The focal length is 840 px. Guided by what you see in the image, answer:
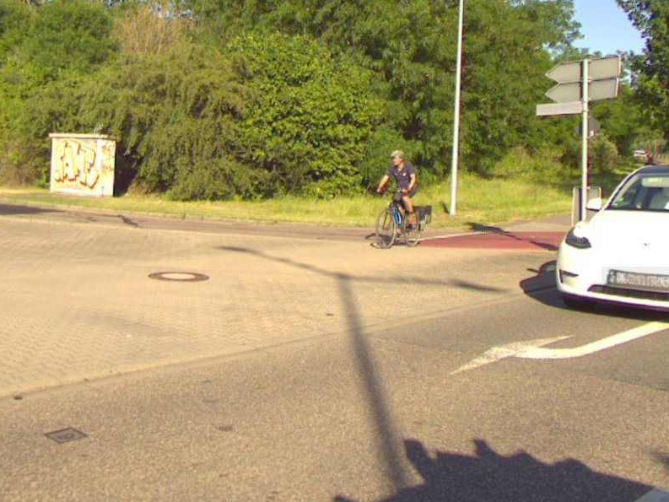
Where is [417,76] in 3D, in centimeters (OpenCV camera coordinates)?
(296, -618, 3176)

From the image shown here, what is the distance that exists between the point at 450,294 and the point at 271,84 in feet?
59.9

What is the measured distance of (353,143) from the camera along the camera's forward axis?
28.3m

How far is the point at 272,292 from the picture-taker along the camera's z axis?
31.8 feet

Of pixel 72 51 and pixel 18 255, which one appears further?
pixel 72 51

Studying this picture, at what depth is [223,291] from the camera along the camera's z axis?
377 inches

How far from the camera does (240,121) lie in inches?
1076

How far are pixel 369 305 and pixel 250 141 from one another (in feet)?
59.5

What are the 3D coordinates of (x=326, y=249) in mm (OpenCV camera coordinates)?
(-156, -36, 14708)

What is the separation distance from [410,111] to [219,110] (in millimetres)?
8213

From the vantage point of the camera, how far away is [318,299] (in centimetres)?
937

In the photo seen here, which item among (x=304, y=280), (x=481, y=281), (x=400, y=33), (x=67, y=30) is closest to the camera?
(x=304, y=280)

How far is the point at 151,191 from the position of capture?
97.9 ft

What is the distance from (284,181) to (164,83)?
5.24 m

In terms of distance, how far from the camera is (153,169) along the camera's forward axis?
2720 cm

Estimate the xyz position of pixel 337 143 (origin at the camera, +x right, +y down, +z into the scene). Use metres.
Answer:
(0.06, -3.45, 28.40)

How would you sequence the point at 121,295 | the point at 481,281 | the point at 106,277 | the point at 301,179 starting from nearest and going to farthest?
the point at 121,295 → the point at 106,277 → the point at 481,281 → the point at 301,179

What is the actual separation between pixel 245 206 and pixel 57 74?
534 inches

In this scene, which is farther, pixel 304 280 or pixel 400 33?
pixel 400 33

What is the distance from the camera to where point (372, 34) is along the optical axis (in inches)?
1345

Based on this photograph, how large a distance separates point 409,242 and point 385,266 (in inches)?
195

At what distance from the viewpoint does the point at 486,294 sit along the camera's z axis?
1056 cm

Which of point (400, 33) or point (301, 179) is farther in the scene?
point (400, 33)
